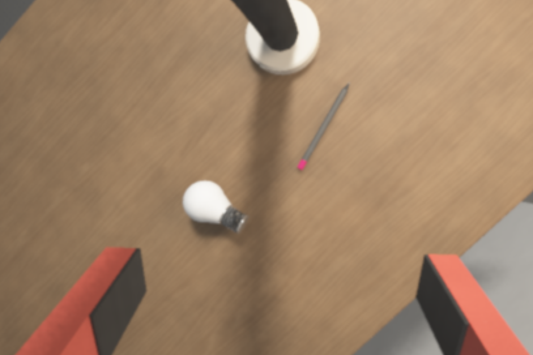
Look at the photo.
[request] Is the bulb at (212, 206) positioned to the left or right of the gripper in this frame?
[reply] Left
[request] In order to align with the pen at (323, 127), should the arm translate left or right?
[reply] Right
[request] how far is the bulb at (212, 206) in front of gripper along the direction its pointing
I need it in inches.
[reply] 9.4 in
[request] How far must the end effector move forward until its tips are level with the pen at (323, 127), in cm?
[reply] 28.6 cm
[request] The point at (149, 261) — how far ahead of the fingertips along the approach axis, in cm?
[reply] 26.4 cm
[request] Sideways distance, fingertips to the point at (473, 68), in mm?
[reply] Right: 213 mm
